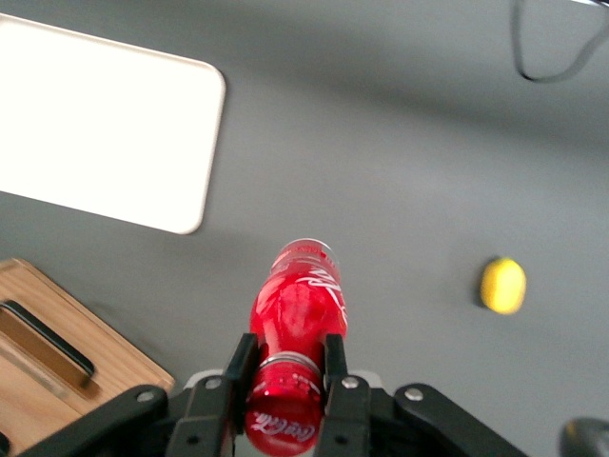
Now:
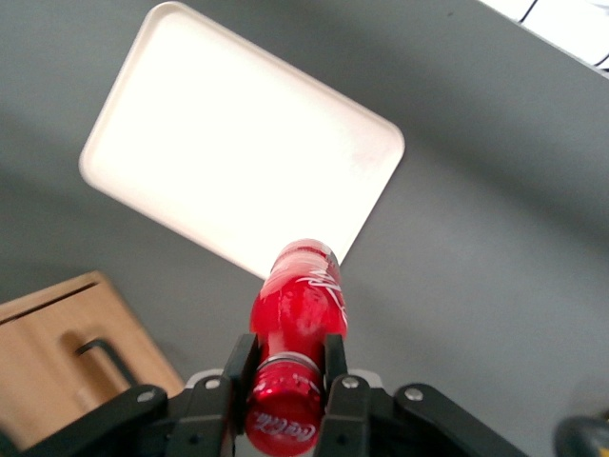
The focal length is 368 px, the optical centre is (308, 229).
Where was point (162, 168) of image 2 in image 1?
[37, 158]
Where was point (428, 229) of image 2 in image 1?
[272, 145]
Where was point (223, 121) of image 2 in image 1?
[70, 104]
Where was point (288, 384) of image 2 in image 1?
moved
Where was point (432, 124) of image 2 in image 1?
[244, 50]
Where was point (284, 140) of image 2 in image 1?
[125, 104]
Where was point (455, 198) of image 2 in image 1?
[286, 110]
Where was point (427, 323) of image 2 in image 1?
[299, 228]
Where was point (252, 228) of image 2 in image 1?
[125, 188]
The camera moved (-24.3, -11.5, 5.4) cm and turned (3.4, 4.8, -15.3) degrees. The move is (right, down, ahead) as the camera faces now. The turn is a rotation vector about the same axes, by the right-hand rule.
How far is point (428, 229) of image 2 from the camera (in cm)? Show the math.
In image 1: (272, 145)
Lens distortion: small
With the camera's turn undone = (272, 145) rotated by (-3.4, -4.8, 15.3) degrees = (262, 156)
Disparity in x = 262 - 428 = -166 px
Pixels from centre = 262 - 308 = -46 px
Depth = (focal length * move right - pixels from centre * move ahead) / disparity = (368 * (-24.3) - (-46) * 5.4) / (-166) = (-8942.4 - (-248.4)) / (-166) = -8694 / (-166) = 52.4 cm
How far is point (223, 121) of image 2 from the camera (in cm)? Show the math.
In image 1: (70, 104)
Lens distortion: small
With the camera's turn undone = (70, 104) rotated by (-3.4, -4.8, 15.3) degrees = (71, 58)
Disparity in x = 71 - 223 = -152 px
Pixels from centre = 71 - 308 = -237 px
Depth = (focal length * move right - pixels from centre * move ahead) / disparity = (368 * (-24.3) - (-237) * 5.4) / (-152) = (-8942.4 - (-1279.8)) / (-152) = -7662.6 / (-152) = 50.4 cm
